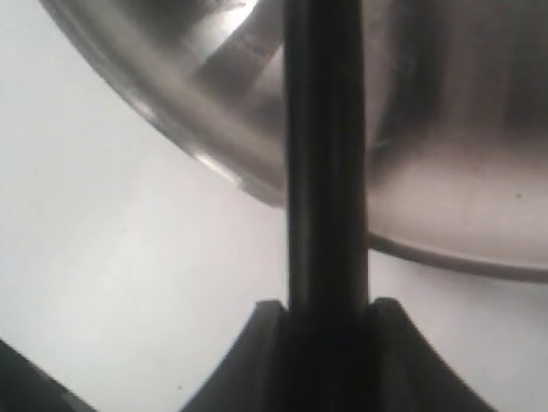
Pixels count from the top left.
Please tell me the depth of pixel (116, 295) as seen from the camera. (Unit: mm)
179mm.
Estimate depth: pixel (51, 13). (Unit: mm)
160mm.
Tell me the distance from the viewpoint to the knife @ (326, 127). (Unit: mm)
97mm.
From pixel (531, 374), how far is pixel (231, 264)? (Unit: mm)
79mm.
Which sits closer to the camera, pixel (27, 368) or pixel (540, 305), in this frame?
Pixel (540, 305).
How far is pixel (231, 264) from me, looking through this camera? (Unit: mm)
161mm.
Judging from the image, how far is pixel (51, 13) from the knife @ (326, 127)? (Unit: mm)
98mm.
